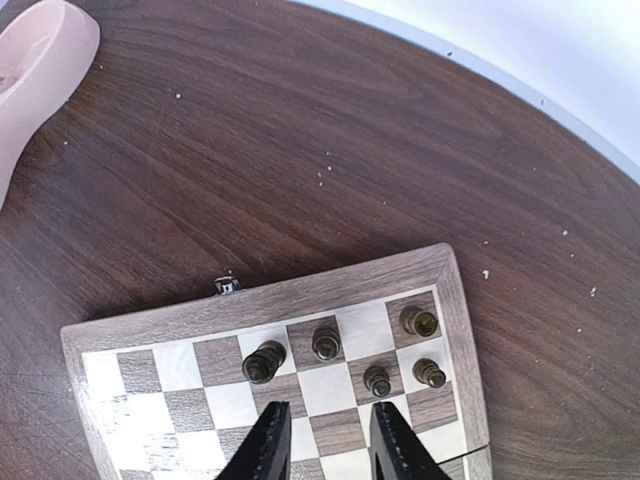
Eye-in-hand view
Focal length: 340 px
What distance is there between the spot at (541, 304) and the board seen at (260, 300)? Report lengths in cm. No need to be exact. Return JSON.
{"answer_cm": 21}
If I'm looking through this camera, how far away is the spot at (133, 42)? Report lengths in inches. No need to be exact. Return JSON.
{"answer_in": 10}
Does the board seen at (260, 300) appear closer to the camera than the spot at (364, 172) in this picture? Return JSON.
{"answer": true}
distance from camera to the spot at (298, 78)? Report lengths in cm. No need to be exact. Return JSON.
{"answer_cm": 25}
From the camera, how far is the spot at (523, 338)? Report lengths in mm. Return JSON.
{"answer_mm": 219}
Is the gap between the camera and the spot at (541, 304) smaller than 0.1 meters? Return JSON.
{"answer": false}
